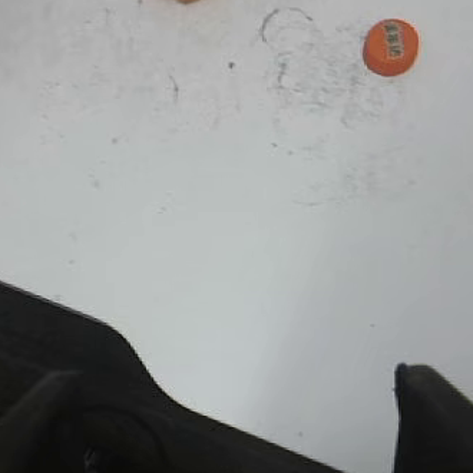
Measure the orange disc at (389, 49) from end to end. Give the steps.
Actual size ~ 3.0 cm
Endpoints: (378, 72), (403, 22)
Apparent size = sqrt((403 - 378)**2 + (72 - 22)**2) = 56 px
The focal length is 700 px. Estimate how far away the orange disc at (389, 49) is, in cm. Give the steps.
Distance from the camera = focal length * actual size / apparent size = 700 * 3.0 / 56 = 37.5 cm
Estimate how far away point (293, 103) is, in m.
0.386
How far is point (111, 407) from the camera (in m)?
1.115
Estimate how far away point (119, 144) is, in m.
0.385
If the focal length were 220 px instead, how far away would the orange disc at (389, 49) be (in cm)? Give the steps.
Distance from the camera = focal length * actual size / apparent size = 220 * 3.0 / 56 = 11.8 cm
